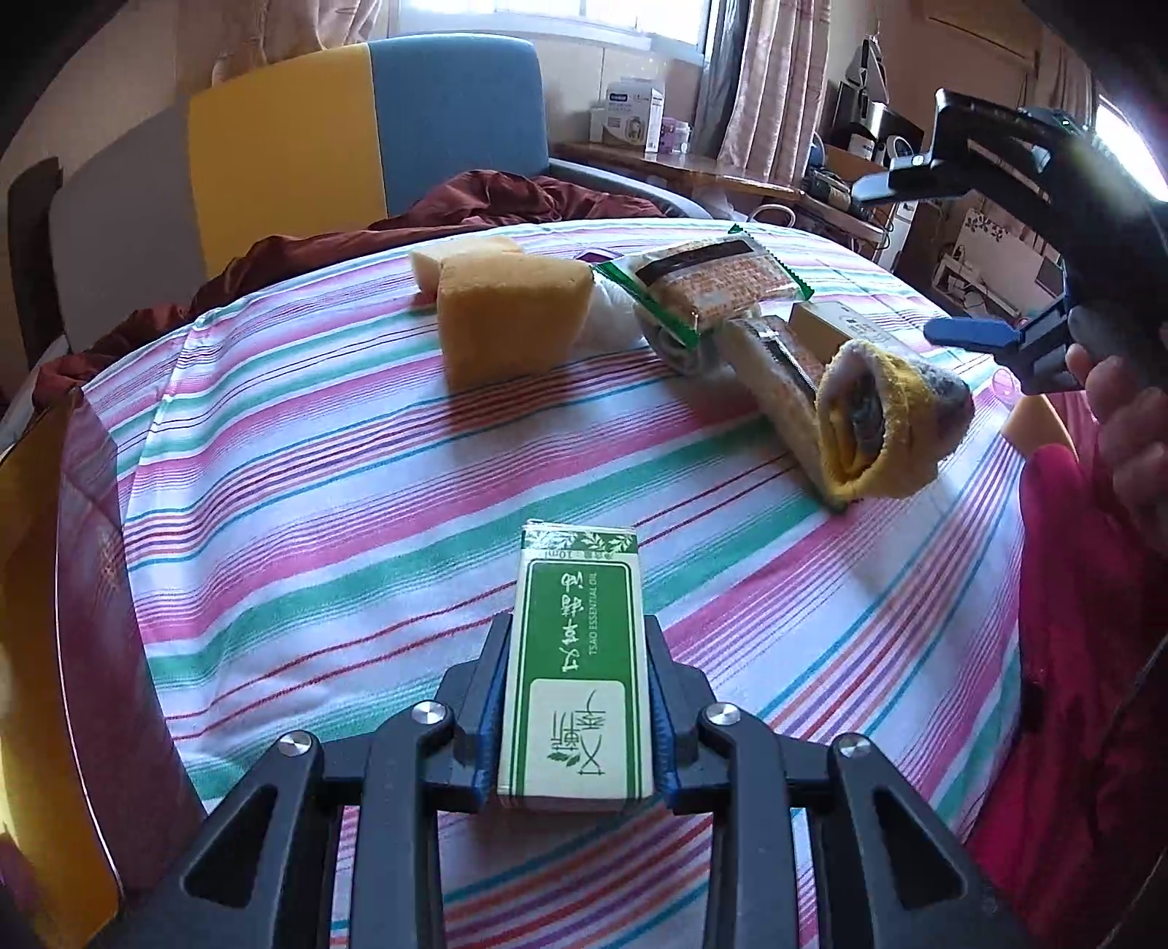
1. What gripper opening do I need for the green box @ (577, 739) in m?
0.028 m
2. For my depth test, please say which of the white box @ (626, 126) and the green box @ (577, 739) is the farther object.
the white box
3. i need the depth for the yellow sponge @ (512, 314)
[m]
0.180 m
